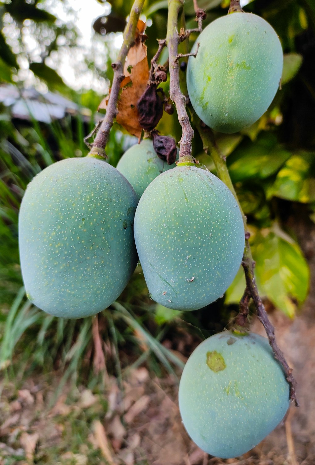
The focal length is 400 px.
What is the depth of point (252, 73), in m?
0.269
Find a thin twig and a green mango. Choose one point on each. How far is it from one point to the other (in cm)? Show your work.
Thin twig: at (247, 254), depth: about 28.6 cm
Green mango: at (77, 237), depth: about 23.6 cm
Gap across the image: about 11.3 cm
Depth gap = 28.6 - 23.6 = 5.0 cm
Straight-line distance = sqrt(gap across the image^2 + depth gap^2) = sqrt(11.3^2 + 5.0^2) = 12.4 cm
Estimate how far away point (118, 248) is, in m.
0.249
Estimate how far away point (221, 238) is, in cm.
23.5
